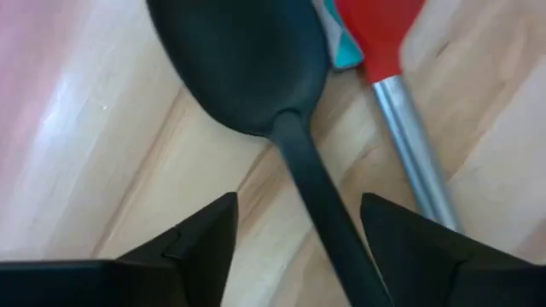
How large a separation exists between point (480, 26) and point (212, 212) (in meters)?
0.143

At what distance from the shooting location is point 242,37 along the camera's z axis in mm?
128

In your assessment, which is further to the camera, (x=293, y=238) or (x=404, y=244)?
(x=293, y=238)

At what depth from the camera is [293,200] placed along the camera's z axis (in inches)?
5.81

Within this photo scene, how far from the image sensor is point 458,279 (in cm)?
5.8

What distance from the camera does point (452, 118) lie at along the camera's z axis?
0.430 ft

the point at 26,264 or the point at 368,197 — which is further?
the point at 368,197

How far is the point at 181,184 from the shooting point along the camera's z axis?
157 mm

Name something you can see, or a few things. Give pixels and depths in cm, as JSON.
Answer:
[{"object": "black ladle", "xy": [239, 59], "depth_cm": 12.9}]

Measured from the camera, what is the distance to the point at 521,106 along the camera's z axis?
0.126 m

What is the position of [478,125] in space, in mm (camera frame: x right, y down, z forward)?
(96, -14, 130)

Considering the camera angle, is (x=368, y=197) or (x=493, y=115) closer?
(x=368, y=197)

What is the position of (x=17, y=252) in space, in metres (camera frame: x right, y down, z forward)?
(-0.169, 0.063, 0.180)

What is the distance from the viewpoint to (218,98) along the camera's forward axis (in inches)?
5.27

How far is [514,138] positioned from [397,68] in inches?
2.55

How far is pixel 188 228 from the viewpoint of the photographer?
74mm

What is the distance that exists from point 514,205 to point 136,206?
0.198 meters

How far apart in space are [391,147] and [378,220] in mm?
57
